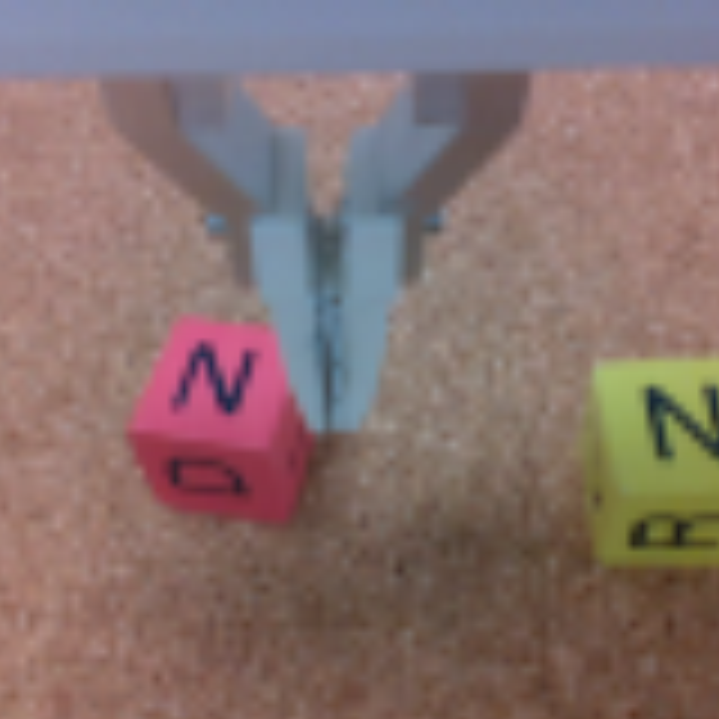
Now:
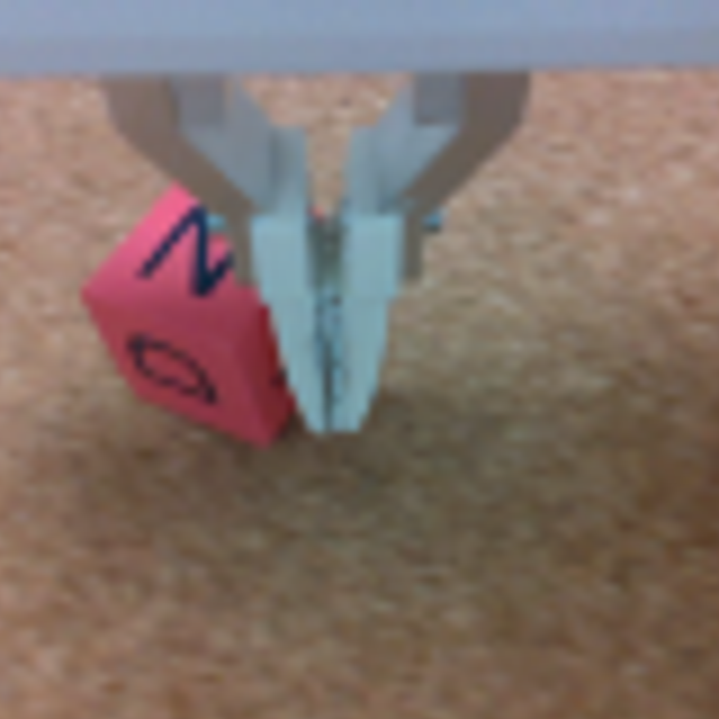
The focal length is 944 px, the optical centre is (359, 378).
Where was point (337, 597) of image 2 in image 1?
[195, 609]
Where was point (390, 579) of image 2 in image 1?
[236, 591]
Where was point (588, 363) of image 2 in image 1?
[388, 412]
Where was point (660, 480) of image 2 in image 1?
[440, 496]
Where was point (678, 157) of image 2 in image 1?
[458, 244]
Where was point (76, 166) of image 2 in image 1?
out of view
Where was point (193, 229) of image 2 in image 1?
moved
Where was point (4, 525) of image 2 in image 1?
out of view
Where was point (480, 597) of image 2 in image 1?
[305, 598]
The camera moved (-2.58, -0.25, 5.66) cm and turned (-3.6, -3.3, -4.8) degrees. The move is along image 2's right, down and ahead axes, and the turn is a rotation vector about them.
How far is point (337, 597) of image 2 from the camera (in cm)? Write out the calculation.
Match in image 1: (195, 609)
Lens distortion: small
Without the rotation = (195, 609) rotated by (3.6, 3.3, 4.8) degrees = (236, 533)
Parallax in x = 236 - 337 = -101 px
Pixels from centre = 236 - 359 = -123 px
Depth = (focal length × move right - pixels from centre × move ahead) / parallax = (944 × (-2.58) - (-123) × 5.66) / (-101) = (-2435.52 - (-696.18)) / (-101) = -1739.34 / (-101) = 17.2 cm
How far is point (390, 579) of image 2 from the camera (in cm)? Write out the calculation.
Match in image 1: (236, 591)
Lens distortion: small
Without the rotation = (236, 591) rotated by (3.6, 3.3, 4.8) degrees = (277, 520)
Parallax in x = 277 - 390 = -113 px
Pixels from centre = 277 - 359 = -82 px
Depth = (focal length × move right - pixels from centre × move ahead) / parallax = (944 × (-2.58) - (-82) × 5.66) / (-113) = (-2435.52 - (-464.12)) / (-113) = -1971.4 / (-113) = 17.4 cm
